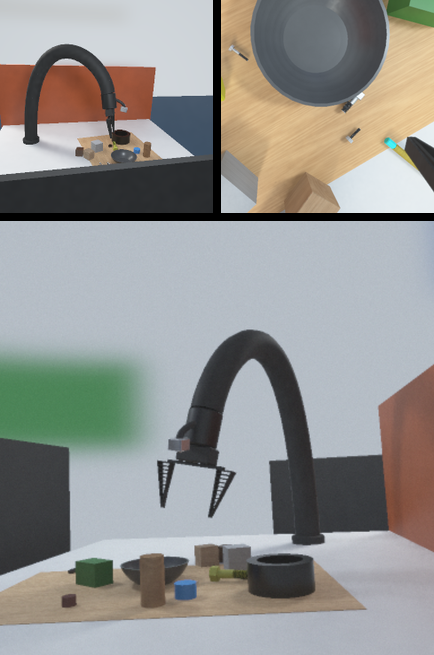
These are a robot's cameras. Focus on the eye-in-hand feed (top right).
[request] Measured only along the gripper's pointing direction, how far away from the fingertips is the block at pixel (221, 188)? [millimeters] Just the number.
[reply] 51
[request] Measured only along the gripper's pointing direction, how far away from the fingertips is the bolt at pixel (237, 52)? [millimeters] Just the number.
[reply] 113
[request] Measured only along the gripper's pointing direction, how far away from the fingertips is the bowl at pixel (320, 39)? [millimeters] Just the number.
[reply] 132
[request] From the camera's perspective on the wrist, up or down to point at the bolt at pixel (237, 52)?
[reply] up
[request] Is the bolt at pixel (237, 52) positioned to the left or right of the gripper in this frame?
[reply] left
